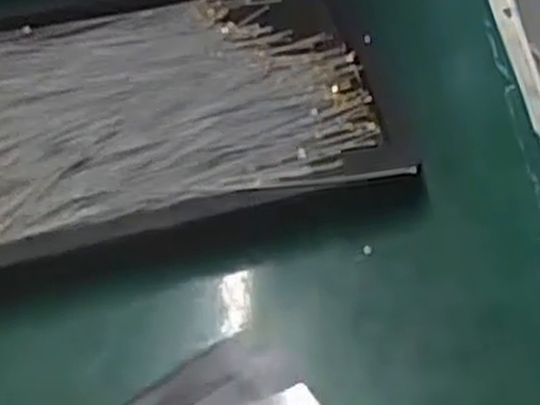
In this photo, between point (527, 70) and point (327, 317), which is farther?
point (527, 70)

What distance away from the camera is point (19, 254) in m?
0.350

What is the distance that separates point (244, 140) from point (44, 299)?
0.334 ft

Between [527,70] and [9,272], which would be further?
[527,70]

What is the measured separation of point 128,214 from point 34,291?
0.047m

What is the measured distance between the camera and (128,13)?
43.6 centimetres

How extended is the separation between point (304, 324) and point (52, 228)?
0.103 m

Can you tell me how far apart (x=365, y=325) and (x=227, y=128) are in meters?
0.103

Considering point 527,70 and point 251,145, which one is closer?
point 251,145

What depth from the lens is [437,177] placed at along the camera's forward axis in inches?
15.06

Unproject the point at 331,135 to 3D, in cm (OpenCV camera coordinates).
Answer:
(2.7, -2.9, 38.4)

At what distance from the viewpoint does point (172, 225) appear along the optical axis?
0.356 metres

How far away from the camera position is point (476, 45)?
0.430 meters

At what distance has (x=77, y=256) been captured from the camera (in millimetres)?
355

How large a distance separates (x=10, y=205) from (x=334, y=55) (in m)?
0.152

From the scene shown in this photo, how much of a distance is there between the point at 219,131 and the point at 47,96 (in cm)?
7.9

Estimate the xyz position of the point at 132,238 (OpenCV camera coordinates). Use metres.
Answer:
(-0.052, 0.013, 0.356)

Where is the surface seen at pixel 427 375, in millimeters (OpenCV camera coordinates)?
(58, 63, 327)

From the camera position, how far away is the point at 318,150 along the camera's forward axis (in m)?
0.380

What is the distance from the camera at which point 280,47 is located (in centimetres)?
41.7

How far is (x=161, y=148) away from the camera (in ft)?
1.235
